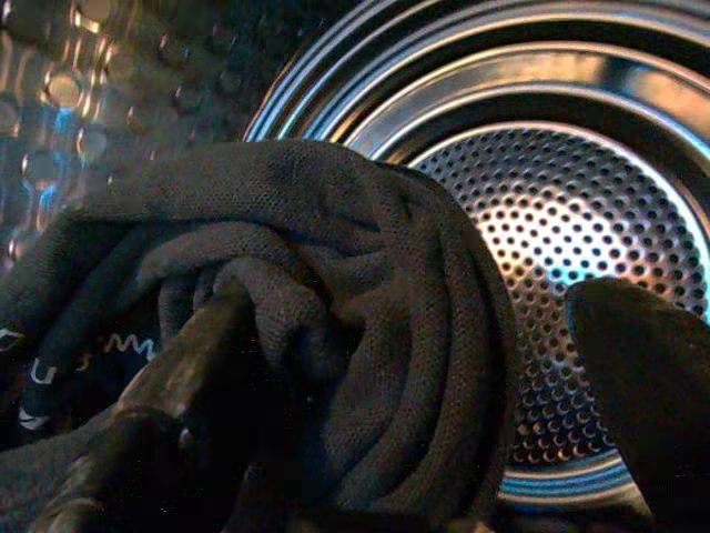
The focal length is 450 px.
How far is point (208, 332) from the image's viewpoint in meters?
0.073

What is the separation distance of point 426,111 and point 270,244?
0.395 m

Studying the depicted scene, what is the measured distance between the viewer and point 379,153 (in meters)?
0.477

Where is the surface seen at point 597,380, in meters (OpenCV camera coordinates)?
(0.047, 0.023, 0.087)

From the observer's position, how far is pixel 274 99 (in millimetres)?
457

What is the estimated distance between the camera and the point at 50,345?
0.108 meters

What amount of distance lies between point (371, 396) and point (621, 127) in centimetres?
37.5

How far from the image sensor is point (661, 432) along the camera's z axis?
0.078 metres

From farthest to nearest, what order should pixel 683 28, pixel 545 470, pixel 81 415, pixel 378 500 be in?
pixel 545 470 → pixel 683 28 → pixel 81 415 → pixel 378 500

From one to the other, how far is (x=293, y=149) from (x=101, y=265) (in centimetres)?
5.4

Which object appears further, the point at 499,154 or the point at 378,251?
the point at 499,154

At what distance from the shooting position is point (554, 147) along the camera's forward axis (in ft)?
1.313

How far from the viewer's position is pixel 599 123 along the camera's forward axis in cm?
37.3

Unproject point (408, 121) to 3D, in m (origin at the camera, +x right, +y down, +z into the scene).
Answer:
(0.054, -0.142, 0.457)

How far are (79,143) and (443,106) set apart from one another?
31.3cm

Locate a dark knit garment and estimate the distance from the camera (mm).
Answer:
(323, 322), 79 mm

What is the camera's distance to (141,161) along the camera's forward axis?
35.2 cm

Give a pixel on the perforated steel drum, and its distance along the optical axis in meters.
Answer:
(555, 245), 0.405 meters

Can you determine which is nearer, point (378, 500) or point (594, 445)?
point (378, 500)
